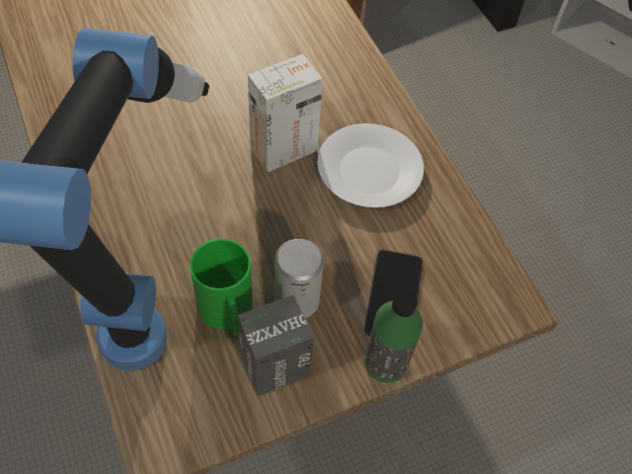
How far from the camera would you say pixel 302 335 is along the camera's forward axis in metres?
0.922

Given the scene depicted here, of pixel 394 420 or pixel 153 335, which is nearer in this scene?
pixel 153 335

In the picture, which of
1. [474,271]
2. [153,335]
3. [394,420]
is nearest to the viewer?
[153,335]

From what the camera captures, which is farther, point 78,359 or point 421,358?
point 78,359

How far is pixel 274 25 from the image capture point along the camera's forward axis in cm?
141.3

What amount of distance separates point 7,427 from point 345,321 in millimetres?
1076

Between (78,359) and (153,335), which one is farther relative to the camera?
(78,359)

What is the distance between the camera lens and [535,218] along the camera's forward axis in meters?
2.165

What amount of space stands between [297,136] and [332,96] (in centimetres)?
17.2

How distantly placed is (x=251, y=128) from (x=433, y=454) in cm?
98.1

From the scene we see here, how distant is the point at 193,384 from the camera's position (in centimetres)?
101.3

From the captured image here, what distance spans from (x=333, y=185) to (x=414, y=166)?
143 mm

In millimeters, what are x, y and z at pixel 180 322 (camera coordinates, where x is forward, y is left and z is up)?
(1063, 194, -122)

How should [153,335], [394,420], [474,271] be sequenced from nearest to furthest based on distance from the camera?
[153,335] → [474,271] → [394,420]

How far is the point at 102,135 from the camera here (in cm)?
71.8

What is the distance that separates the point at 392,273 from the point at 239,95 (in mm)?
440

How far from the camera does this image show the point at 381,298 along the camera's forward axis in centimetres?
109.0

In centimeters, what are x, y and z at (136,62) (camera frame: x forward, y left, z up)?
(79.6, 19.2, 18.7)

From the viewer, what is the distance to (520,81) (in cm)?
247.4

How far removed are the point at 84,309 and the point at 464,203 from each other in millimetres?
620

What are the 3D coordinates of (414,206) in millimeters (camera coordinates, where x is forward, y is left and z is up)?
(1195, -160, 49)

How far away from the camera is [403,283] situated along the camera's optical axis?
1106 millimetres

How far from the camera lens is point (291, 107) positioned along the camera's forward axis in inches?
44.07
